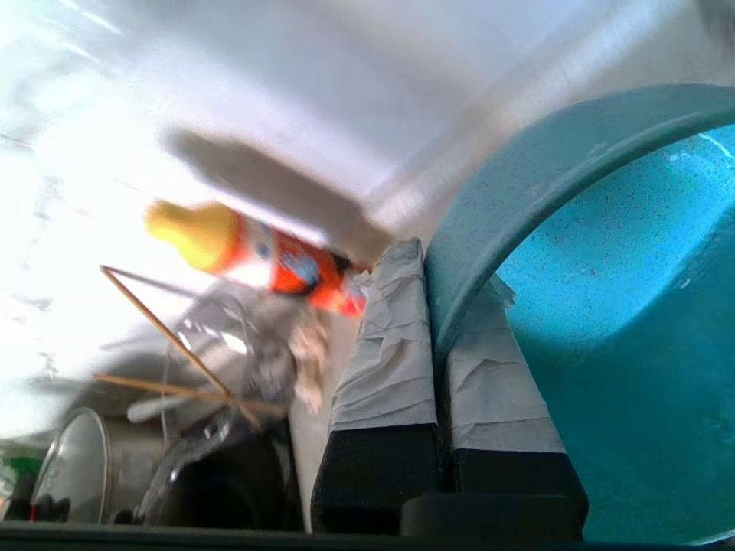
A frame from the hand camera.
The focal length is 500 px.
The spot at column 619, row 303 is how far from the camera? I need it in centimetres. Tell me briefly. -> In camera coordinates, the spot at column 619, row 303 has a depth of 17.8 cm.
Tell me how far into the scene the spot at column 10, row 266 sits, measured from the camera. I need it in centimetres. Tell me briefly. -> From the viewpoint of this photo, the spot at column 10, row 266 is 44.3 cm away.
Quick one: depth of the spot at column 331, row 158? I need it in centimetres. Tell me briefly. -> The spot at column 331, row 158 appears at a camera distance of 43.9 cm.
